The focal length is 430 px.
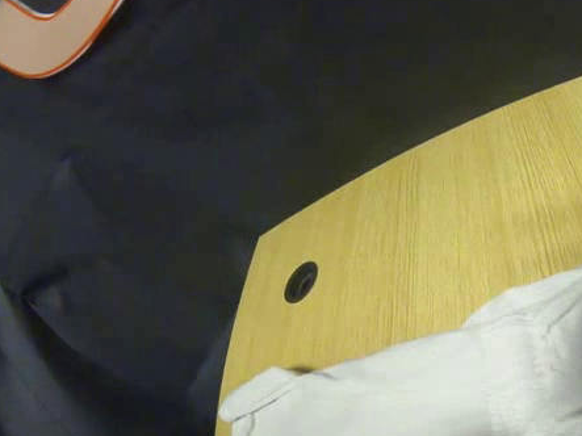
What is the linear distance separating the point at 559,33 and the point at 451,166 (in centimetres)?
18.8

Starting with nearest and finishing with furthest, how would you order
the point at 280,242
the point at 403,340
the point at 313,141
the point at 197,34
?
the point at 403,340 < the point at 197,34 < the point at 313,141 < the point at 280,242

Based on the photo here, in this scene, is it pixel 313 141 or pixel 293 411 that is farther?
pixel 313 141

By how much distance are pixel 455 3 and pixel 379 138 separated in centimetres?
19.0

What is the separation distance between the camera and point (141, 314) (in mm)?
639

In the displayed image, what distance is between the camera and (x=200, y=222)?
598mm

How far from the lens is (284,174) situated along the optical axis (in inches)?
20.27

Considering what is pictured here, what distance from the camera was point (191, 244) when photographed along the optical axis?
2.068ft

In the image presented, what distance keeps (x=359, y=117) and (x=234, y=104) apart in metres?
0.136

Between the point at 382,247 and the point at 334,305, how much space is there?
8.0 cm

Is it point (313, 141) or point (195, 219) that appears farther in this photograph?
point (195, 219)

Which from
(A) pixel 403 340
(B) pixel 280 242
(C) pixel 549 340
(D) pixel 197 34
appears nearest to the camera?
(C) pixel 549 340

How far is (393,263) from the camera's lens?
373 mm

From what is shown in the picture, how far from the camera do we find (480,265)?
29.0cm

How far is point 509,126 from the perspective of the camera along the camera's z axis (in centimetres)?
37.0

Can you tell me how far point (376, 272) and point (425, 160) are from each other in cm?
15.3

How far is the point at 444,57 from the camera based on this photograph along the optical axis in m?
0.359

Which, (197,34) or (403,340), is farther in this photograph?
(197,34)

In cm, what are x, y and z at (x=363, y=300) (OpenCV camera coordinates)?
(6.6, 8.5, 37.6)

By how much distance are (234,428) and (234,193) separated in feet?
1.030

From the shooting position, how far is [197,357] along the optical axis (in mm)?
652

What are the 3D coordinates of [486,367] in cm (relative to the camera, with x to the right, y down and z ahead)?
(11.1, 10.0, 21.2)

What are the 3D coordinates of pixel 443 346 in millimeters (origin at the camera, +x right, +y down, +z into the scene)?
(98, 97, 253)
